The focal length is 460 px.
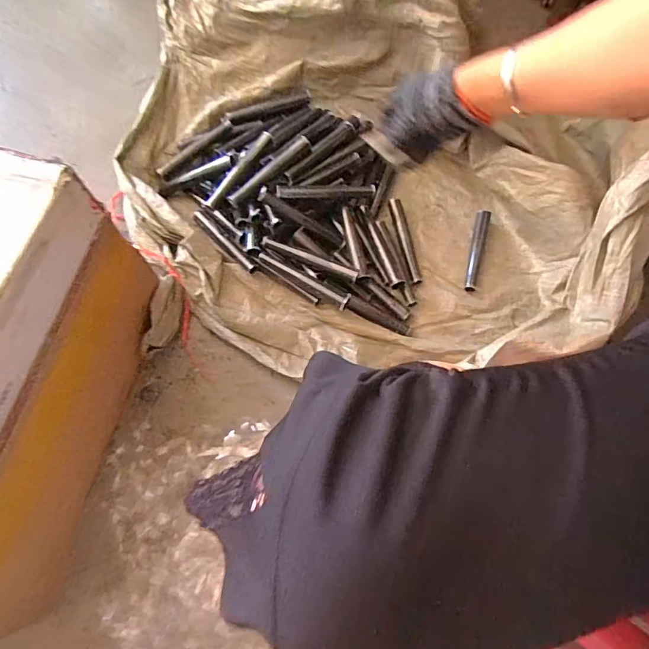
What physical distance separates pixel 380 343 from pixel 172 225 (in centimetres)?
35.1

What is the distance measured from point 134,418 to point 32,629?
264mm

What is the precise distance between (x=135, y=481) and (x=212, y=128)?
0.585m

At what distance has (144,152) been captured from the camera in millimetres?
754

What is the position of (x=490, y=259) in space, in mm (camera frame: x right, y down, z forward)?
(266, -105, 735)

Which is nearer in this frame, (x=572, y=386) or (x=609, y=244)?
(x=572, y=386)

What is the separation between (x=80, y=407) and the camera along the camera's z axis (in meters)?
0.556

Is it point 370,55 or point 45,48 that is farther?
point 45,48

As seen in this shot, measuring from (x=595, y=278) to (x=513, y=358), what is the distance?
0.506 ft

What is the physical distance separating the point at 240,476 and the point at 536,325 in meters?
0.502

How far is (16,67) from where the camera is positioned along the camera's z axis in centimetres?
86.0

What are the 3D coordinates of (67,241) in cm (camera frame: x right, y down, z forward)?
(-25.3, -8.2, 45.0)

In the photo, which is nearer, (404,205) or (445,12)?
(445,12)

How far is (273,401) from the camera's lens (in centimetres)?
65.2

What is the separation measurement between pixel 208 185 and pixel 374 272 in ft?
1.002

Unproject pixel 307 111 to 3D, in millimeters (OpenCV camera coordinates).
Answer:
(-29, -371, 796)

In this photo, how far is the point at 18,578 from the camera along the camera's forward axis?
0.493 meters

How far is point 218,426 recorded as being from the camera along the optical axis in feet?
2.067

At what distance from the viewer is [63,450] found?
1.790 ft

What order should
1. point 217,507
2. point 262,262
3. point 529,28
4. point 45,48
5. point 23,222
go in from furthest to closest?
1. point 529,28
2. point 45,48
3. point 262,262
4. point 23,222
5. point 217,507

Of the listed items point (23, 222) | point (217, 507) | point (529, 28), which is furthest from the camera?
point (529, 28)

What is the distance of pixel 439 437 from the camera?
7.85 inches

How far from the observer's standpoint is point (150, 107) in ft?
2.552
